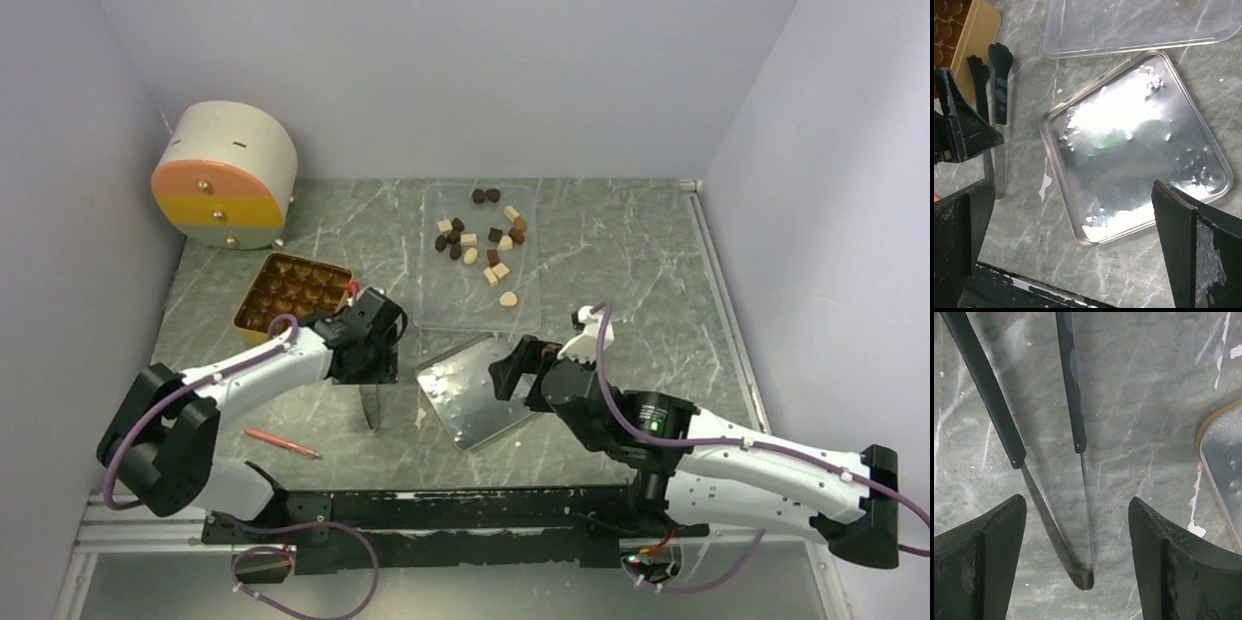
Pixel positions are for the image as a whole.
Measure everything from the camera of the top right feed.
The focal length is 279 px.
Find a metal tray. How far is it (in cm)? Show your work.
Pixel: (1133, 147)
Endpoints: (1055, 175), (1201, 116)
Size in the image = √((1201 - 1055)² + (175 - 116)²) = 157 px
True size ≈ 19.0 cm
Depth = focal length · true size / size in the image = 279 · 19.0 / 157 = 33.8 cm
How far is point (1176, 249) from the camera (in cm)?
11.1
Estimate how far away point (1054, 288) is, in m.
0.35
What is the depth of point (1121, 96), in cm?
33.7
